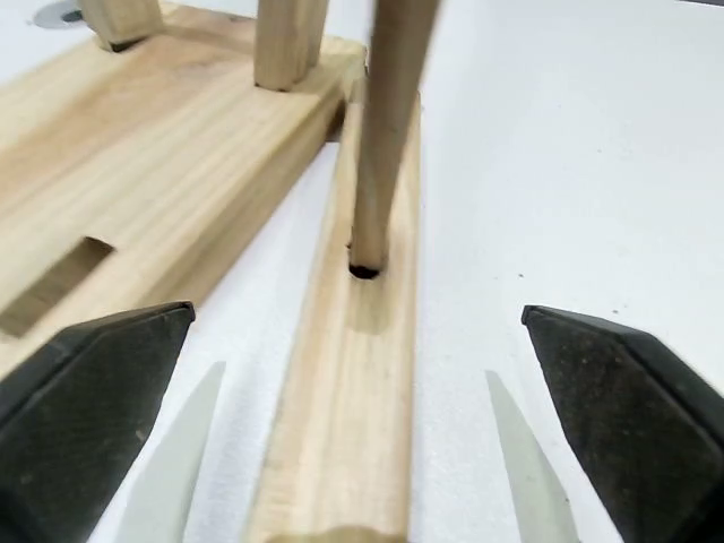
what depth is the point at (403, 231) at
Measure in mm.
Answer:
Close to 137 mm.
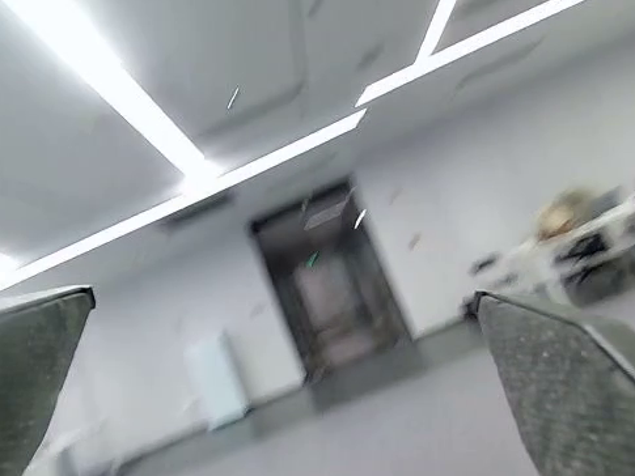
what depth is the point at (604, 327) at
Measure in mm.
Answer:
Close to 64 mm.
